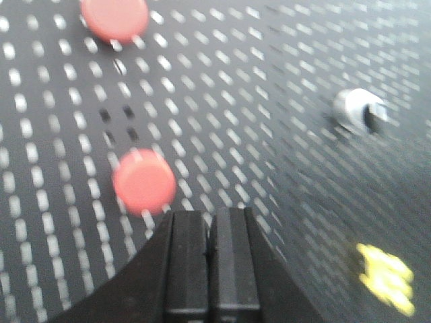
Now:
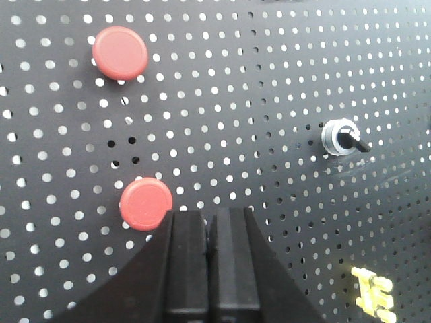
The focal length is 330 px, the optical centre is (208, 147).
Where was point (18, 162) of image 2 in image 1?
[1, 132]
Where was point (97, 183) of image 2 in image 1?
[88, 156]
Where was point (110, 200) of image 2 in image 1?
[104, 176]
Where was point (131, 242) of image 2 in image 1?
[128, 220]
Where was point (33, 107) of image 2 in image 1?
[14, 71]
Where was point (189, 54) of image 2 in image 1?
[193, 11]
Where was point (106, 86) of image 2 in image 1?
[98, 48]
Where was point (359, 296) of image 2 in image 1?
[364, 273]
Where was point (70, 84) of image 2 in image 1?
[56, 45]
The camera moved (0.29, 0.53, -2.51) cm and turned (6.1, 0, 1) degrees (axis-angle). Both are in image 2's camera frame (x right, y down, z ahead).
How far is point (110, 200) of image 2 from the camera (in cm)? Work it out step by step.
In image 1: (104, 176)
Lens distortion: small
Without the rotation = (104, 176) rotated by (-6.1, 0, -1) degrees = (103, 214)
Shift in y = 214 - 200 = 14 px
Pixels from centre = 214 - 147 = 67 px
Depth = (focal length * move down - pixels from centre * move ahead) / shift = (330 * 0.53 - 67 * (-2.51)) / 14 = (174.9 - (-168.17)) / 14 = 343.07 / 14 = 24.5 cm
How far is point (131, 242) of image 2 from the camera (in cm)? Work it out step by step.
In image 1: (128, 220)
Lens distortion: small
Without the rotation = (128, 220) rotated by (-6.1, 0, -1) degrees = (127, 259)
Shift in y = 259 - 242 = 17 px
Pixels from centre = 259 - 147 = 112 px
Depth = (focal length * move down - pixels from centre * move ahead) / shift = (330 * 0.53 - 112 * (-2.51)) / 17 = (174.9 - (-281.12)) / 17 = 456.02 / 17 = 26.8 cm
